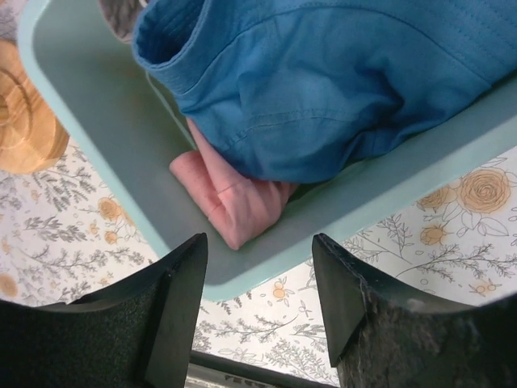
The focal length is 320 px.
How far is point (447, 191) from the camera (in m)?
0.279
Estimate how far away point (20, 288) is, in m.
0.480
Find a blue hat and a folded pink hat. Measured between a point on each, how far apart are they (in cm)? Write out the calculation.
Blue hat: pixel (323, 81), depth ≈ 19.7 cm
Folded pink hat: pixel (234, 198), depth ≈ 21.2 cm
Gap across the image ≈ 9.3 cm
Depth gap = 21.2 − 19.7 = 1.5 cm
Distance = √(gap across the image² + depth gap²) = √(9.3² + 1.5²) = 9.4 cm
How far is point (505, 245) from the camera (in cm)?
27.6
